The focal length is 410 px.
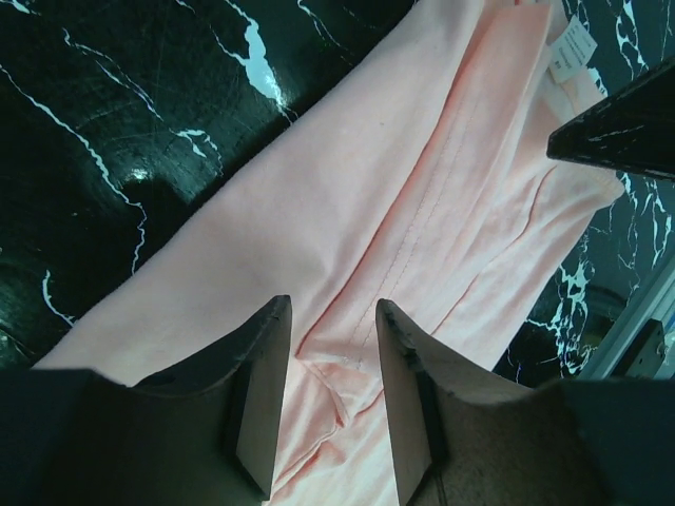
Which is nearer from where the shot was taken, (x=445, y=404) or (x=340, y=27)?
(x=445, y=404)

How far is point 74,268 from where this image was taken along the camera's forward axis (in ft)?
0.454

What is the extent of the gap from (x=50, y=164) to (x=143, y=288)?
49mm

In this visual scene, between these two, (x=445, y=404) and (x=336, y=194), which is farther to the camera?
(x=336, y=194)

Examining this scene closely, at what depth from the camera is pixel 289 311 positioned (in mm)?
139

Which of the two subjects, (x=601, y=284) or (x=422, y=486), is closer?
(x=422, y=486)

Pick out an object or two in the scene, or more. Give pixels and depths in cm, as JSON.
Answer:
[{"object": "shirt", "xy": [348, 211], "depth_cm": 17.0}]

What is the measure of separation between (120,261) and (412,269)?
0.383 ft

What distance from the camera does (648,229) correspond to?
38.5 centimetres

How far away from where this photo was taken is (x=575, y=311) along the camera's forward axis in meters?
0.341

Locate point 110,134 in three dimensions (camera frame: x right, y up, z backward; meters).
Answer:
(-0.076, 0.041, -0.136)

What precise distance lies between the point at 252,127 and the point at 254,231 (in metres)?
0.042

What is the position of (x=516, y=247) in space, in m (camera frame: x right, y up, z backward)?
(0.112, 0.006, -0.260)

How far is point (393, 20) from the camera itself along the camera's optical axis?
0.608 feet

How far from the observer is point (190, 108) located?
147 millimetres

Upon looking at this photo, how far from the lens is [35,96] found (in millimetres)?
123

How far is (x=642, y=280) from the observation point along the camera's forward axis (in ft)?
1.329

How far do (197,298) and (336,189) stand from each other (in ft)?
0.225
